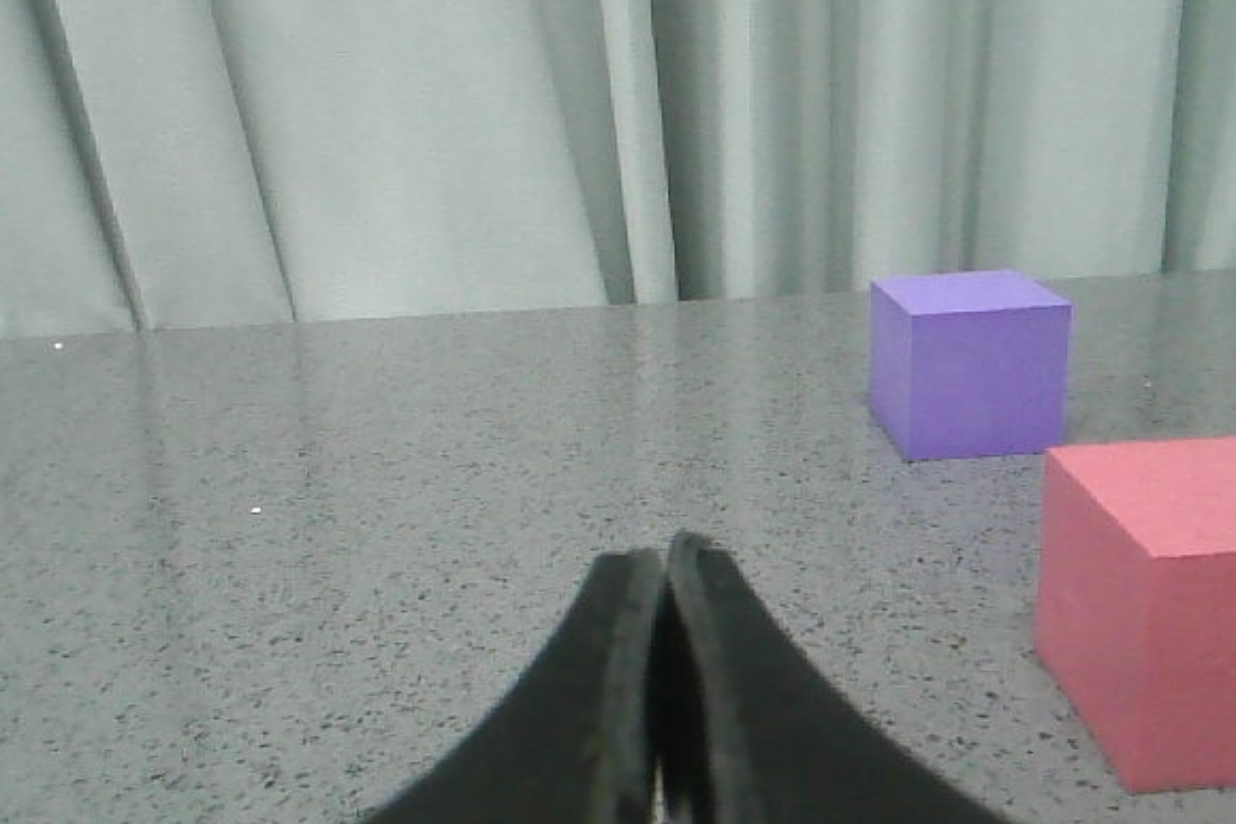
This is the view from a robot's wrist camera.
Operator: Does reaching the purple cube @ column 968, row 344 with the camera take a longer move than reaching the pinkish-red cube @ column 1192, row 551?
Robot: Yes.
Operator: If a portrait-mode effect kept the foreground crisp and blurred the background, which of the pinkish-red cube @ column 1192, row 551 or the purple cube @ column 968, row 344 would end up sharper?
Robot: The pinkish-red cube.
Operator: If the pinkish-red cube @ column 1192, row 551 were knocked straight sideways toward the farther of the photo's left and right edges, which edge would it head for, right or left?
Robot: Left.
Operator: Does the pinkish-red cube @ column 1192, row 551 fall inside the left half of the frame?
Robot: No.
